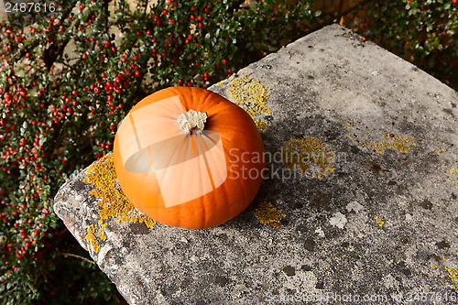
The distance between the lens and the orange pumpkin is 841mm.
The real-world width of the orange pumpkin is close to 222mm.
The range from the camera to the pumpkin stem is 848mm.
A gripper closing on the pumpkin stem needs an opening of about 42mm.
